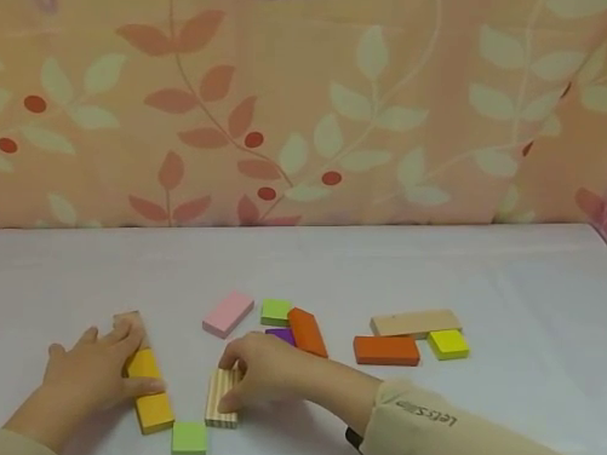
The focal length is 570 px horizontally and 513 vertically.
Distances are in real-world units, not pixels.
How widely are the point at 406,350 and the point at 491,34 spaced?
1.201ft

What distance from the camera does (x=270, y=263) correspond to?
0.704 m

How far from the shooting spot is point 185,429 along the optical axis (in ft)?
1.660

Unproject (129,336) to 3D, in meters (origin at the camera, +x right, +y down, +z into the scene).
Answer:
(-0.177, 0.125, 0.563)

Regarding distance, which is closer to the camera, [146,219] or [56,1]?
[56,1]

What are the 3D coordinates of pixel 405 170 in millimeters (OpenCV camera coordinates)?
(121, -77, 723)

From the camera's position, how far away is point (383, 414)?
1.352 feet

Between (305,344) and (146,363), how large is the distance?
160 millimetres

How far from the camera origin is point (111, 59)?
567mm

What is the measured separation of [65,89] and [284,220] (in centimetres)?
33.7

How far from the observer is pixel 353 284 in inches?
26.92

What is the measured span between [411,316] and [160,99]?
0.383 m

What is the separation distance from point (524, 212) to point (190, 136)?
1.527 feet

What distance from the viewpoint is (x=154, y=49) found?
56.9 centimetres

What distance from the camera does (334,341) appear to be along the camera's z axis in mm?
615

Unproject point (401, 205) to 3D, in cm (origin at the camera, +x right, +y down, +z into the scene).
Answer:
(12.4, -3.2, 77.3)

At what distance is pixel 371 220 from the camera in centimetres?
78.7

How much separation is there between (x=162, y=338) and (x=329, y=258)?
245 millimetres

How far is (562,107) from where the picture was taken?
29.22 inches
